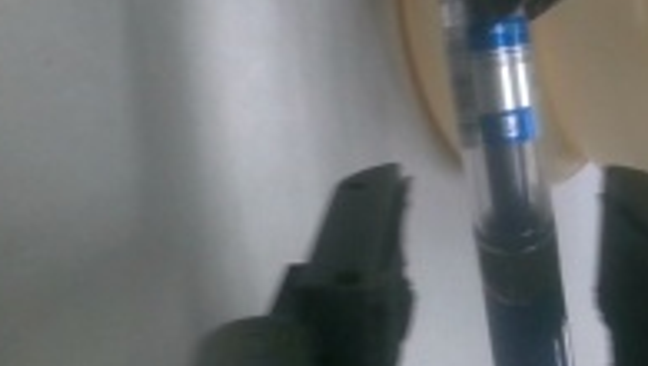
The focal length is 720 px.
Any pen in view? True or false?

True

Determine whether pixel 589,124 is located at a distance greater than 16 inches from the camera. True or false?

False

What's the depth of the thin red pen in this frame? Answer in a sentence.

I don't see the thin red pen anywhere in the frame.

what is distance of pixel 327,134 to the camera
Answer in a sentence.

It's roughly 5.9 inches from the lens.

